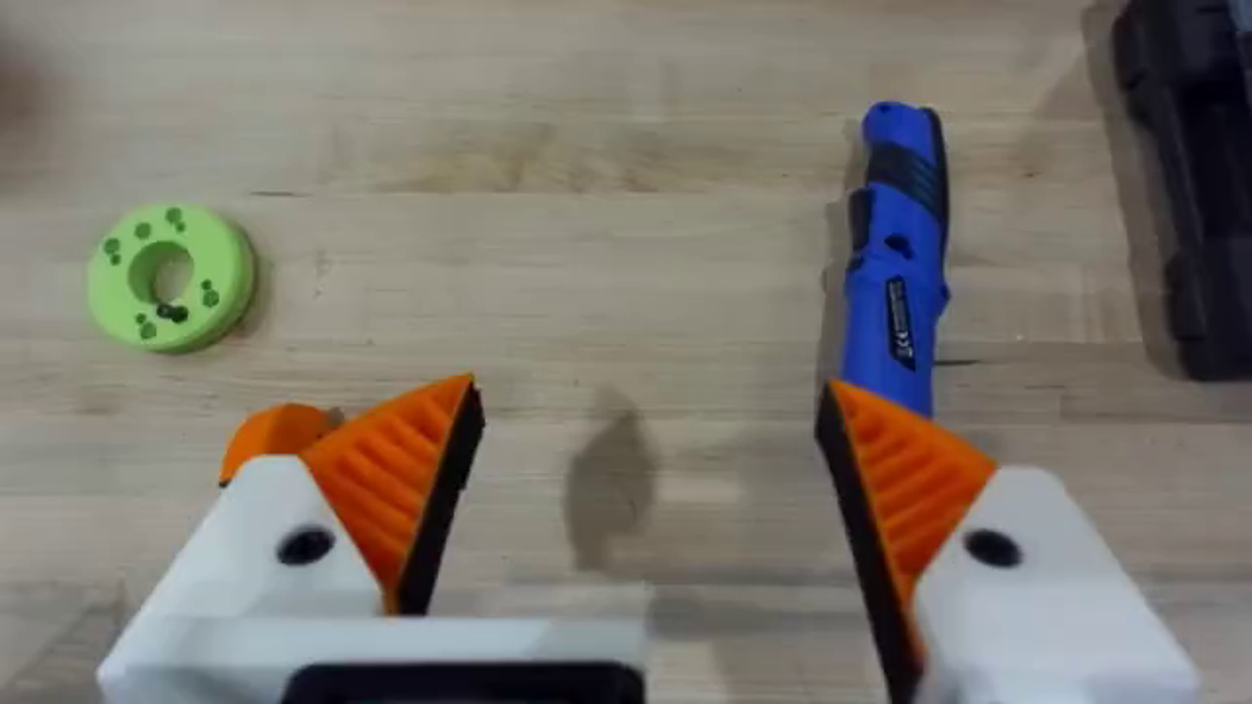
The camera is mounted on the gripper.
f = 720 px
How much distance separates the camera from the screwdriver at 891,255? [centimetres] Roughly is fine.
38
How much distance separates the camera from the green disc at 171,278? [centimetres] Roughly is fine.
43
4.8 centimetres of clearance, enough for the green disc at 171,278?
No.
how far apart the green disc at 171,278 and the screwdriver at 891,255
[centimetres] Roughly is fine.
42
